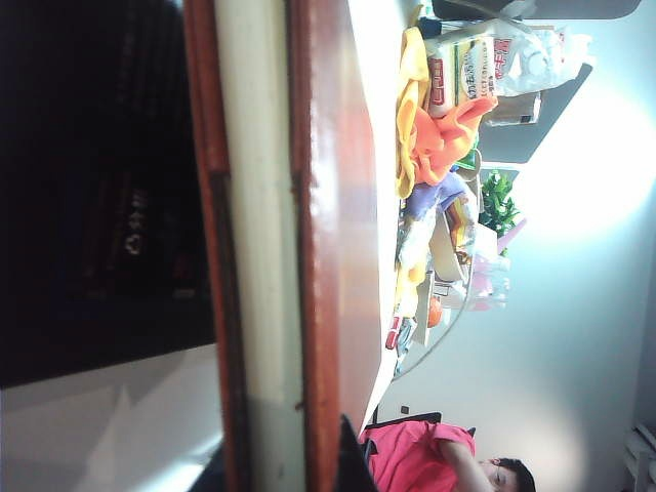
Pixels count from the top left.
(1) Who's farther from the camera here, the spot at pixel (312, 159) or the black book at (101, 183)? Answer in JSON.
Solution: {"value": "black book at (101, 183)"}
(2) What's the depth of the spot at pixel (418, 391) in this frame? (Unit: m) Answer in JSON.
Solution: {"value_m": 5.005}
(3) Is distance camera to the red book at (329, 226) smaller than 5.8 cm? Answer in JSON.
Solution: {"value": false}
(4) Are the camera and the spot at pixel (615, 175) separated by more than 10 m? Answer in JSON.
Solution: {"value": false}
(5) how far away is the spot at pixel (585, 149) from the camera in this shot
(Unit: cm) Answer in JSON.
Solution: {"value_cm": 415.8}
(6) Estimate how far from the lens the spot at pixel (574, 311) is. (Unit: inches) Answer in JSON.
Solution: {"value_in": 178.8}
